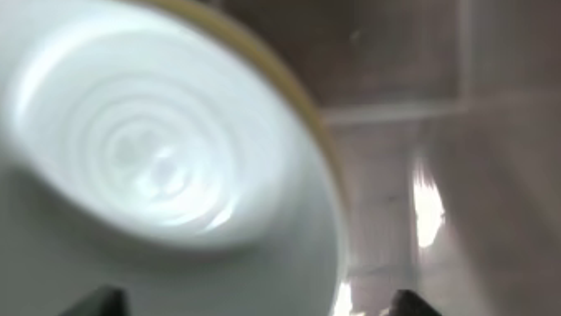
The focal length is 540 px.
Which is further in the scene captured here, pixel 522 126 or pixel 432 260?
pixel 432 260

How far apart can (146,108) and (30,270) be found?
0.209 feet

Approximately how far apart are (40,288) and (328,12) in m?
0.12

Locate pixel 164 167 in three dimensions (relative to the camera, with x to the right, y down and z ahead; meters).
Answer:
(-0.038, 0.003, 0.175)

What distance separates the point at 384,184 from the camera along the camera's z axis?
189mm

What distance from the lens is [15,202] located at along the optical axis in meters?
0.17

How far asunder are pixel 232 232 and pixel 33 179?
0.07 metres

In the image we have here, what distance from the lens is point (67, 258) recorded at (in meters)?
0.18

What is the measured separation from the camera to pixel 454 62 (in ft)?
0.55

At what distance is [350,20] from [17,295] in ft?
0.44

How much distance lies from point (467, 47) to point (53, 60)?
12.6cm

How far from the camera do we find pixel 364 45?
0.554ft

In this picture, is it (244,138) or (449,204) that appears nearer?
(244,138)

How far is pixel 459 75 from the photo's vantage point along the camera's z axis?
0.557 feet

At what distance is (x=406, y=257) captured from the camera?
0.659 feet

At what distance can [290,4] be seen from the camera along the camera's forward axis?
16.6 centimetres

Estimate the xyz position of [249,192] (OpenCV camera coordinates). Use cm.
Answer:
(-1.0, 1.1, 17.4)

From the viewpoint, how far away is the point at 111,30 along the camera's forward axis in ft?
0.51

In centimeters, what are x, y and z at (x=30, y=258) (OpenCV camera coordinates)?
(-8.0, 3.2, 16.9)
